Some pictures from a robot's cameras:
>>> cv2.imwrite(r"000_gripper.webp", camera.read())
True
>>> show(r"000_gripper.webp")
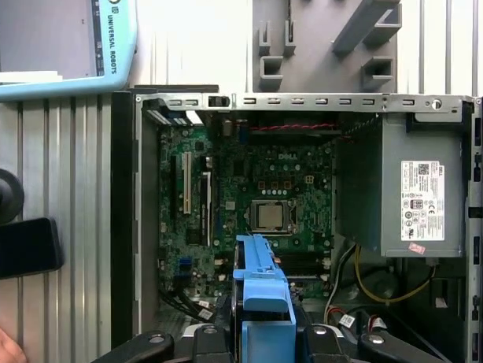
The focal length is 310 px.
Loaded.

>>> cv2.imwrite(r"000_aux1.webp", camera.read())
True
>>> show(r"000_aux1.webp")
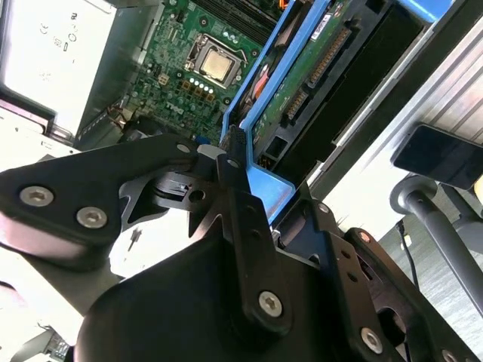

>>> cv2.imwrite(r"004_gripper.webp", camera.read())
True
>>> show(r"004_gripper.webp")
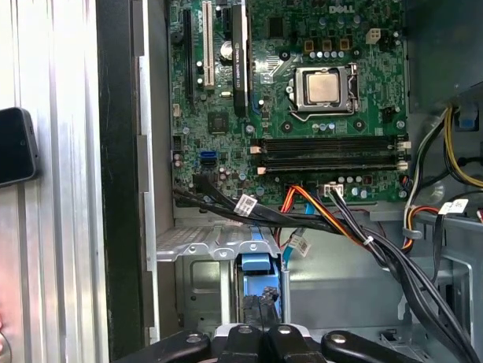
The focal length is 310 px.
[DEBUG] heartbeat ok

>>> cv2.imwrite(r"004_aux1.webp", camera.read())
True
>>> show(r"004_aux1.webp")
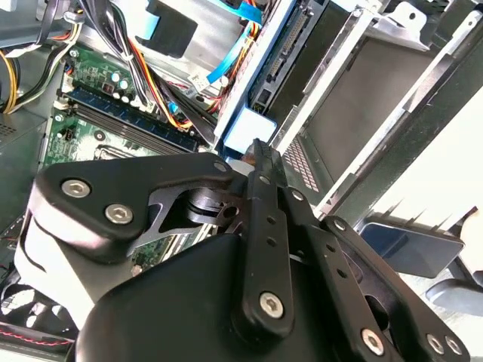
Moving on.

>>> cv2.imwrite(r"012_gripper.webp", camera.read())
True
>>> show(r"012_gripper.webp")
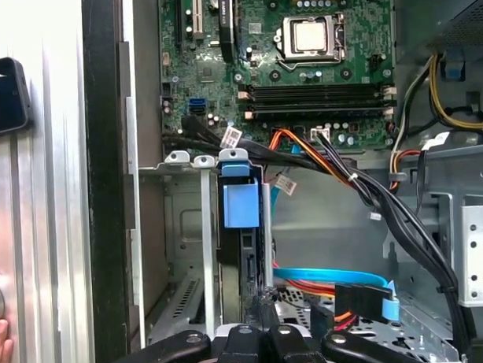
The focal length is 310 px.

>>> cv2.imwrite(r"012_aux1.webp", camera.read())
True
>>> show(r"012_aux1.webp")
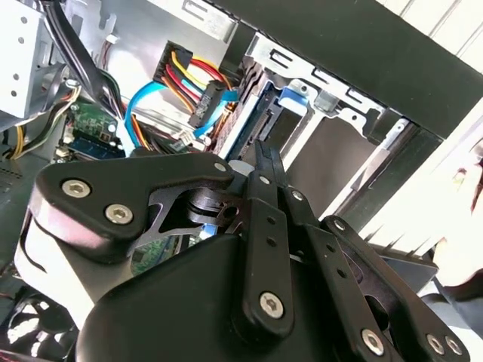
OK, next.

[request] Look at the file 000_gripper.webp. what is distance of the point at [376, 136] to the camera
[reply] around 31.4 cm
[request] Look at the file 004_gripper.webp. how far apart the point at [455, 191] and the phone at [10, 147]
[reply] around 47.6 cm
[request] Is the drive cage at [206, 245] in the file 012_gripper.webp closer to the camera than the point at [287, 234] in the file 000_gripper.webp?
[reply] yes
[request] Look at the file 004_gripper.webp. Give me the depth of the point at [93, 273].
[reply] around 33.8 cm
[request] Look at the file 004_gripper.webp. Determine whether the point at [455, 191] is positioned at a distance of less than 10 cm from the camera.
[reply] no
